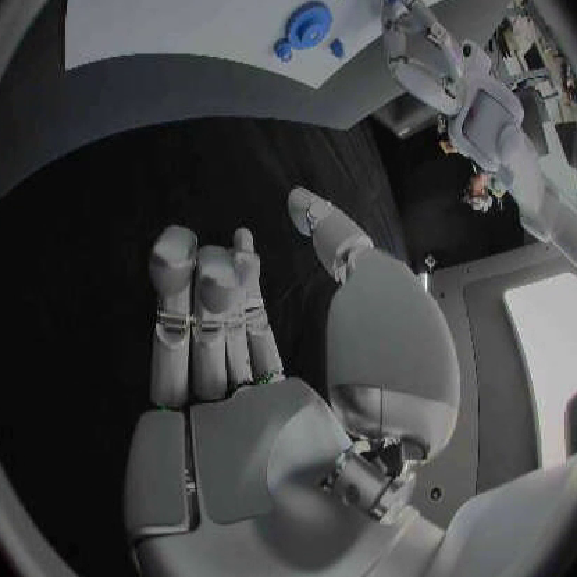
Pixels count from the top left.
Which lies at a shorter distance from the camera: the surface at (424,221) or the surface at (360,177)? the surface at (360,177)
Compute the norm of the vector from the surface at (260,124) to the surface at (442,182). 120 in
If I drew a straight line from the surface at (360,177) to the surface at (327,93), how long would it be? 57 in
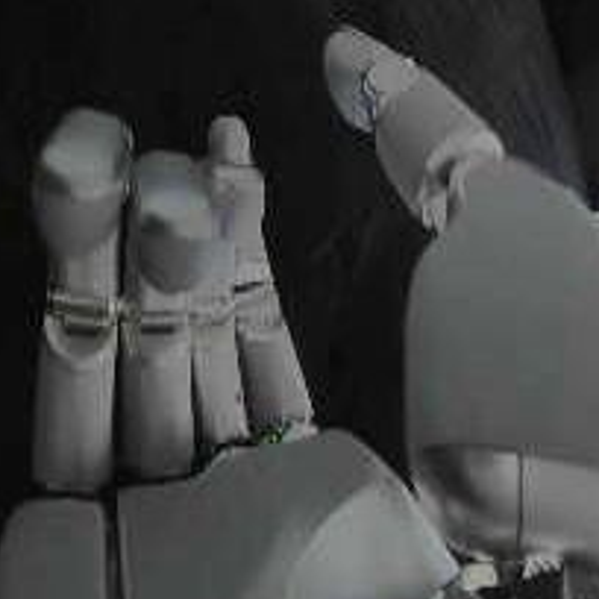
Which lies at a shorter distance from the camera: the surface at (336,371) or the surface at (468,39)? the surface at (336,371)
Compute the norm of the vector from the surface at (306,248) to the surface at (336,371). 8 in
If I drew a straight line from the surface at (347,248) to the surface at (283,236), how long would it be? 6 in
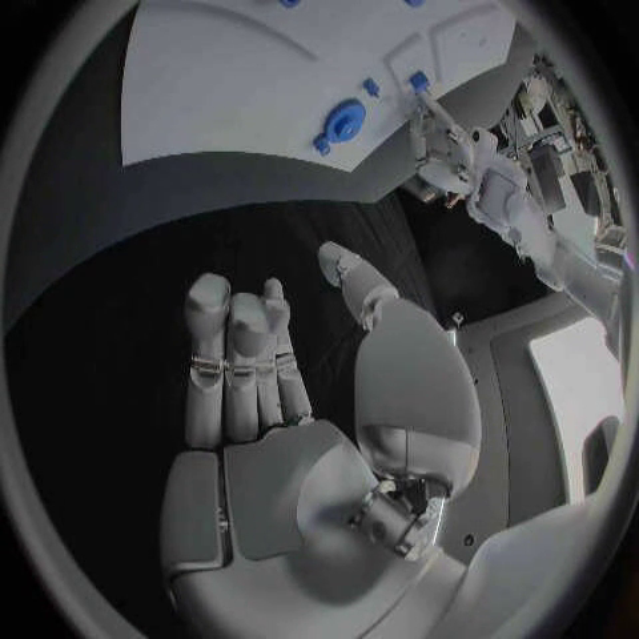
Which lies at a shorter distance from the camera: the surface at (364,160) or the surface at (310,372)? the surface at (364,160)
Compute the norm of the vector from the surface at (300,176) to the surface at (467,288). 139 in
If I drew a straight line from the surface at (185,173) to the surface at (457,316), how long would it be? 149 in
